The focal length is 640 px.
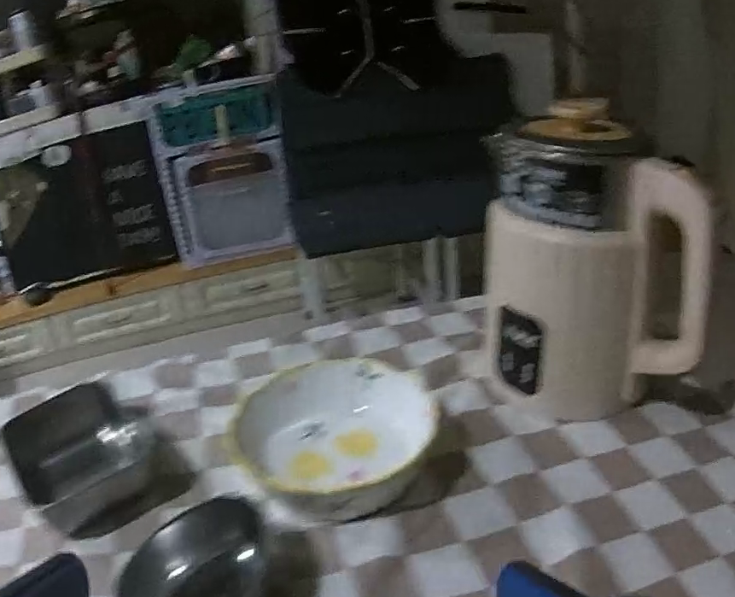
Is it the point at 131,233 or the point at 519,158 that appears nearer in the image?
the point at 519,158

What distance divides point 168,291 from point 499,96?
1271mm

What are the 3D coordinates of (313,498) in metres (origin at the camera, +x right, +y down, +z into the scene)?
(-0.033, 0.126, 0.387)

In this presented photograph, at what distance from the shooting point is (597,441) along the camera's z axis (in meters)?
0.461

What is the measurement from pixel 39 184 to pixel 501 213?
182.4 cm

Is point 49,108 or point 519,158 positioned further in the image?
point 49,108

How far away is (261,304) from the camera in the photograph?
2170 mm

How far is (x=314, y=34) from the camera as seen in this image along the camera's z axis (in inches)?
69.99

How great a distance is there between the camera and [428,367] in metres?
0.562

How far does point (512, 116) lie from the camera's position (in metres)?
2.042

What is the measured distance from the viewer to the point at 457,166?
2.029 m

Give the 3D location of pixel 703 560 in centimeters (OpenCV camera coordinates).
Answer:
(22.6, 15.8, 34.8)

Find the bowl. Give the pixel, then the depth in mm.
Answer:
[195, 583], 344 mm

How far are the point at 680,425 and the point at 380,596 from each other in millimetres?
288

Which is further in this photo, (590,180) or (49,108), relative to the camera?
(49,108)

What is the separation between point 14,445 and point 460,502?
13.83 inches

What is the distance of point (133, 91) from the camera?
6.149 ft

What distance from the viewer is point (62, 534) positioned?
40.6 centimetres
